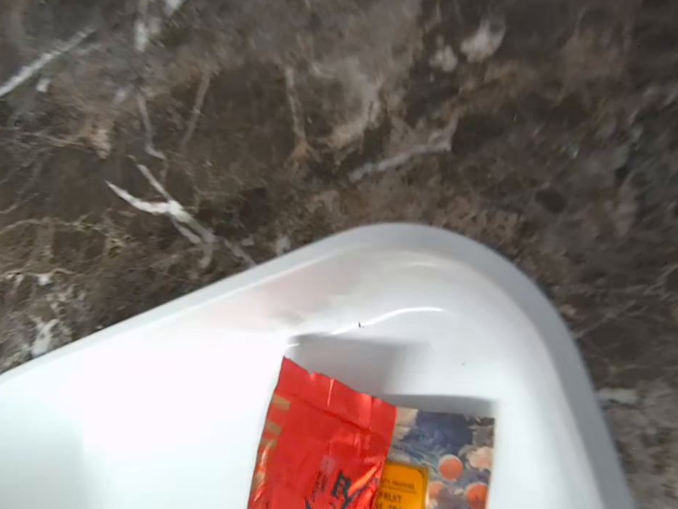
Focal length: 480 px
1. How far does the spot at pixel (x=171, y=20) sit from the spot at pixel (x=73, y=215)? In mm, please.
approximately 113 mm
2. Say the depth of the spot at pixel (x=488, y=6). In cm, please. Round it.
approximately 21 cm
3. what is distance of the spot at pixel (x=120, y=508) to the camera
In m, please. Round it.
approximately 0.22 m
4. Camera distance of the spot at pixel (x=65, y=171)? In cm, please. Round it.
approximately 27 cm
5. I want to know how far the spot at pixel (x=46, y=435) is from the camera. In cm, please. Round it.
approximately 21 cm
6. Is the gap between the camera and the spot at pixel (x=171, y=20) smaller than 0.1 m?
no
